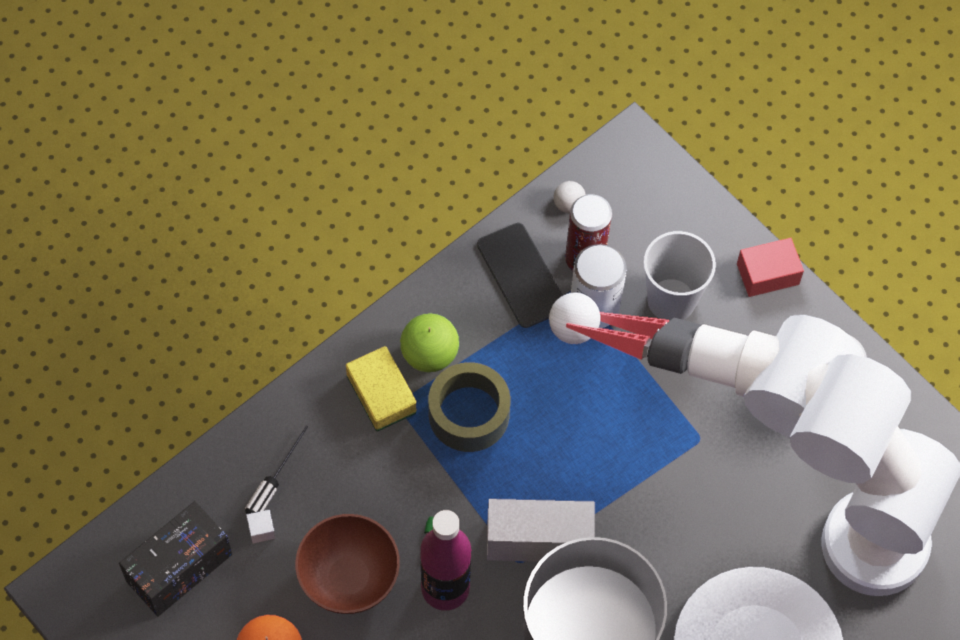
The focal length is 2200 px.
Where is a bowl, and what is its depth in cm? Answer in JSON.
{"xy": [347, 563], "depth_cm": 272.4}
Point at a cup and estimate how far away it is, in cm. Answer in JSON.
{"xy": [677, 274], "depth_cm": 289.0}
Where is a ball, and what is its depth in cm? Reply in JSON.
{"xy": [567, 195], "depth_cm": 291.0}
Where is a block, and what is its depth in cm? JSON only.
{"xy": [260, 526], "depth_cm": 271.7}
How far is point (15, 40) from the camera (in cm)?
402.1
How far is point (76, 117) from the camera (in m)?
3.95
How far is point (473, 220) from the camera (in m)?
3.88
